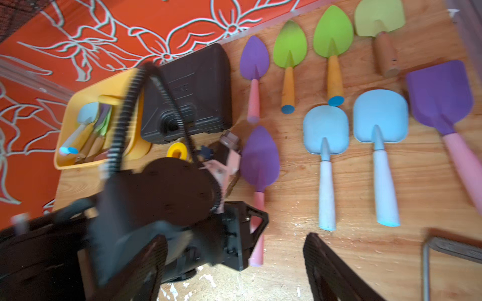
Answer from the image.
| the purple shovel at column 260, row 158 left/right from fingers | right: 4.7 centimetres |
| depth at the purple shovel at column 260, row 158 | 34.6 centimetres |
